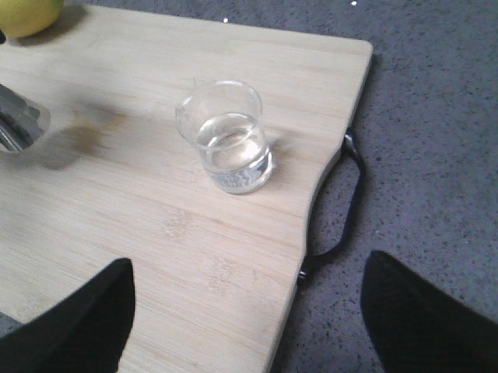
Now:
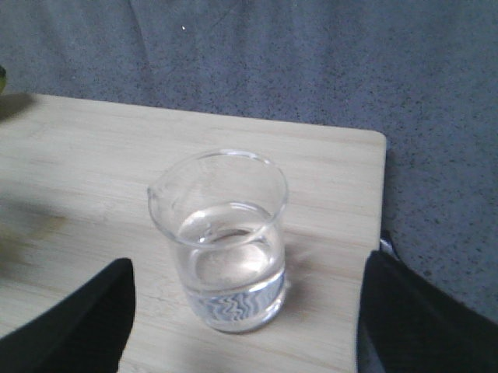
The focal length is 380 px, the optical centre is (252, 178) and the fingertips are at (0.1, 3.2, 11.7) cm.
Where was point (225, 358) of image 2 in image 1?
[230, 208]
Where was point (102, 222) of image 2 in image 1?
[151, 119]
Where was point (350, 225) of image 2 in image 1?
[325, 125]
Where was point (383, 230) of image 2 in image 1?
[349, 128]
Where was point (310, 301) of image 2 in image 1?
[287, 176]
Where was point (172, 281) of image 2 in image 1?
[199, 161]
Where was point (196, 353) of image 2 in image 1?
[214, 204]
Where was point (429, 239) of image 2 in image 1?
[388, 134]
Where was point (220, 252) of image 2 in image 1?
[224, 150]
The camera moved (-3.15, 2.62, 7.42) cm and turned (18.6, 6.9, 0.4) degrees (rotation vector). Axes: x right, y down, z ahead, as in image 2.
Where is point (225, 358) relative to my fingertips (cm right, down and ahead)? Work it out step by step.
Match in image 1: (230, 208)
Lens distortion: small
Without the rotation = (230, 208) rotated by (-18.6, -6.9, -0.4) degrees = (180, 342)
Parallax in x = 180 - 225 = -45 px
Pixels from centre = 180 - 252 = -72 px
Depth = (focal length · move right - pixels from centre · move ahead) / parallax = (380 · (-3.15) - (-72) · 7.42) / (-45) = (-1197 - (-534.24)) / (-45) = -662.76 / (-45) = 14.7 cm
Right of the camera = (x - centre x) · depth / focal length = (225 - 252) · 14.7 / 380 = -1.0 cm
Down from the camera = (y - centre y) · depth / focal length = (358 - 178) · 14.7 / 380 = 7.0 cm
Offset = (right, down, depth) - fingertips = (-1.0, 7.0, 14.7) - (0.1, 3.2, 11.7) = (-1.1, 3.8, 3.0) cm
Would closing now pinch that exact spot? no
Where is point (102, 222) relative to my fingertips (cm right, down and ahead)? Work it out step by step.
Match in image 1: (151, 119)
Lens distortion: small
Without the rotation = (151, 119) rotated by (-18.6, -6.9, -0.4) degrees = (99, 245)
Parallax in y = 245 - 222 = 23 px
Pixels from centre = 245 - 178 = 67 px
Depth = (focal length · move down - pixels from centre · move ahead) / parallax = (380 · 2.62 - 67 · 7.42) / 23 = (995.6 - 497.14) / 23 = 498.46 / 23 = 21.7 cm
Right of the camera = (x - centre x) · depth / focal length = (102 - 252) · 21.7 / 380 = -8.6 cm
Down from the camera = (y - centre y) · depth / focal length = (222 - 178) · 21.7 / 380 = 2.5 cm
Offset = (right, down, depth) - fingertips = (-8.6, 2.5, 21.7) - (0.1, 3.2, 11.7) = (-8.7, -0.7, 10.0) cm
Would closing now pinch that exact spot? no
